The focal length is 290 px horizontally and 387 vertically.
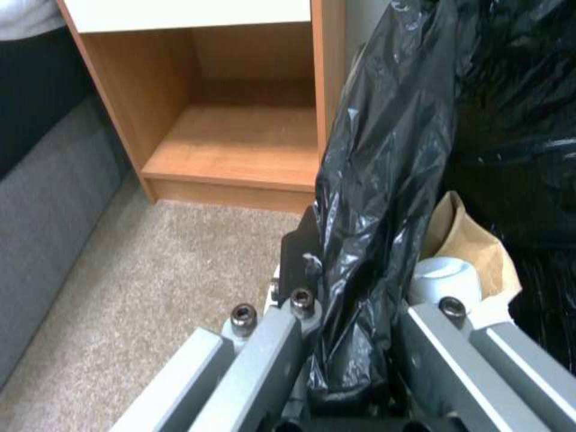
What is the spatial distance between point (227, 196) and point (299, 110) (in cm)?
21.7

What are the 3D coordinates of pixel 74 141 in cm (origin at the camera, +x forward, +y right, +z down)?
(54.0, -39.7, -11.0)

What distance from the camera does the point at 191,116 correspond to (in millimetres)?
688

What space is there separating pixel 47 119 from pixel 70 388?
323 millimetres

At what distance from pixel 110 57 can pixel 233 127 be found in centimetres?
24.5

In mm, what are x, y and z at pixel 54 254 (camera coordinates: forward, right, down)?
(516, -413, 45)

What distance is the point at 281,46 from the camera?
27.72 inches

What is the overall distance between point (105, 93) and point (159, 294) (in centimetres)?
27.6

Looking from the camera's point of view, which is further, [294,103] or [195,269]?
[294,103]

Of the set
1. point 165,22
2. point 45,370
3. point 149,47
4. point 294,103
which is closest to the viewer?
point 165,22

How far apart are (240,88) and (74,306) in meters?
0.50

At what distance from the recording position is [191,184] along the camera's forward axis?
598 mm

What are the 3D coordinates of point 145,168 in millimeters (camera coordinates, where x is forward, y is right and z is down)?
(596, -289, -78)

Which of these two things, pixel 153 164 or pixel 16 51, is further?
pixel 153 164

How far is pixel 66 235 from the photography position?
1.766ft

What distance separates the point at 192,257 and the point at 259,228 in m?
0.13

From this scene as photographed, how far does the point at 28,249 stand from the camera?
463mm

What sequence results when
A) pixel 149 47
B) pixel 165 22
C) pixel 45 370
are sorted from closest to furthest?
pixel 165 22 < pixel 45 370 < pixel 149 47

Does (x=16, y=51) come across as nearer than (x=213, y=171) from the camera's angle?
Yes

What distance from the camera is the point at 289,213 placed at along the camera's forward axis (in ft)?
1.89

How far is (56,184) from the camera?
1.668 feet

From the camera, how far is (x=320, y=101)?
426 millimetres

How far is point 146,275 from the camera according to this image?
1.750 feet
